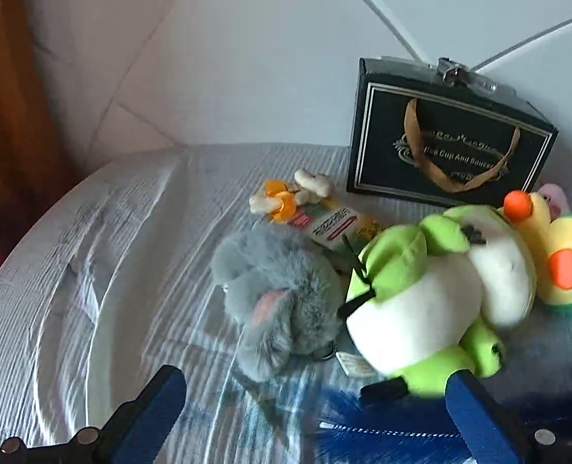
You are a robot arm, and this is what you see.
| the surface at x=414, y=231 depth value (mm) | 221 |
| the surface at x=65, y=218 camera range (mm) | 434 |
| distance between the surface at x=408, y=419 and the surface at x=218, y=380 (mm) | 166 |
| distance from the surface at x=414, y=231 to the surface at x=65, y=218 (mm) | 511 |
